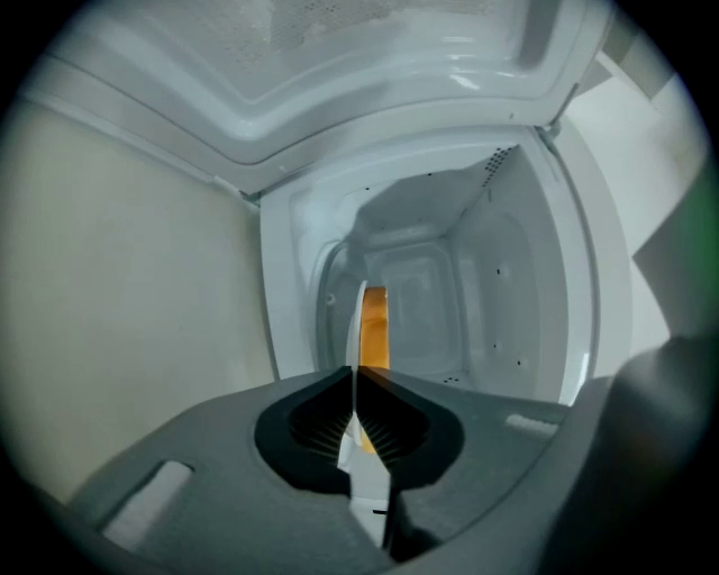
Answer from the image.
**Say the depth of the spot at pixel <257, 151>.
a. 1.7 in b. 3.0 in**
b.

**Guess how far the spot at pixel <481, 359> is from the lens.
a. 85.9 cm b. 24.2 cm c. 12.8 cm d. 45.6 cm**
b.

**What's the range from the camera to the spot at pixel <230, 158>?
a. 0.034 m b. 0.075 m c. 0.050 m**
b.

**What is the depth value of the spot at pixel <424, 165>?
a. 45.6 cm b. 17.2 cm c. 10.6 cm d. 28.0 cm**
c.

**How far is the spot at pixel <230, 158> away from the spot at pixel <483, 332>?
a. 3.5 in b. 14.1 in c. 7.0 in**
b.

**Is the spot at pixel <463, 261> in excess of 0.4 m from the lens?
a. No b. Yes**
a.

